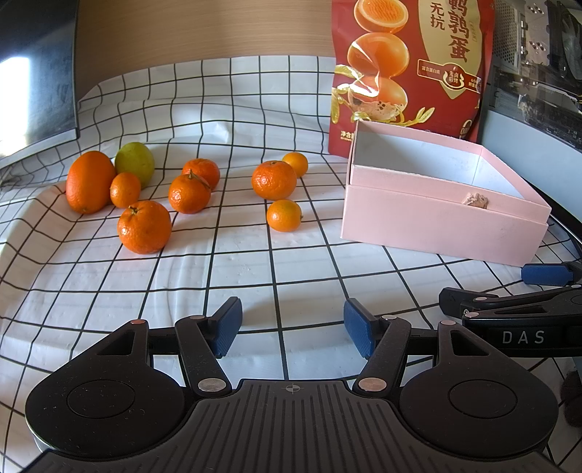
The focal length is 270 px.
Which is the more faraway one, the open pink box located at (435, 221) or the green fruit located at (135, 163)?
=> green fruit
Out of the tall red snack bag located at (411, 70) and the checked cloth located at (237, 277), which one is the farther away?
=> tall red snack bag
I want to know how far the mandarin located at (144, 227) is from the camera. In meters, please.
=> 0.193
How far away from the viewer does the spot at pixel (268, 203) sit? In meters, please.
=> 0.283
Say the depth of the spot at pixel (465, 201). In meters, please.
=> 0.185
